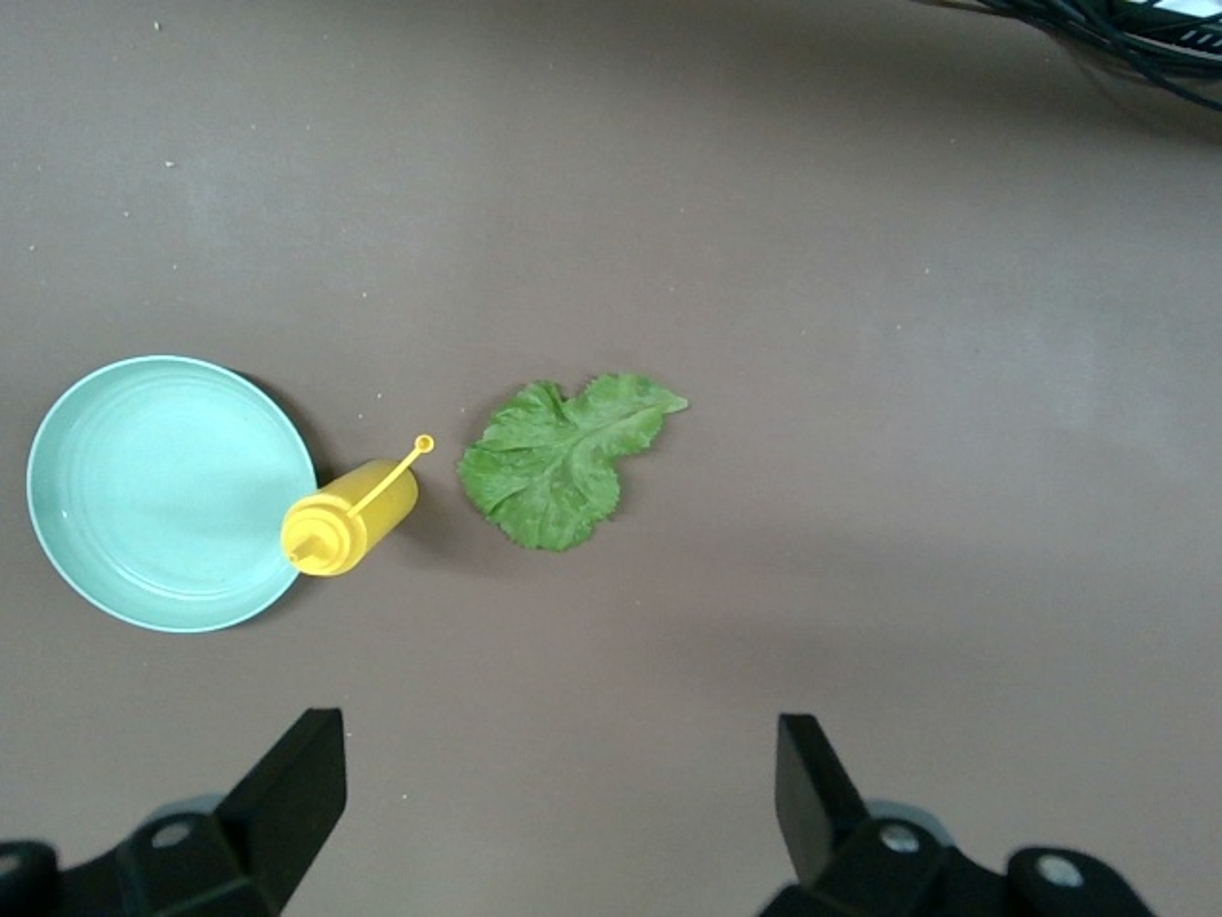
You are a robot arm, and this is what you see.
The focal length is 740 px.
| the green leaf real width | 101 millimetres |
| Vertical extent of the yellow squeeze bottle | 153 millimetres |
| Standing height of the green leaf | 15 millimetres |
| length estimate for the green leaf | 142 millimetres |
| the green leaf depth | 541 millimetres |
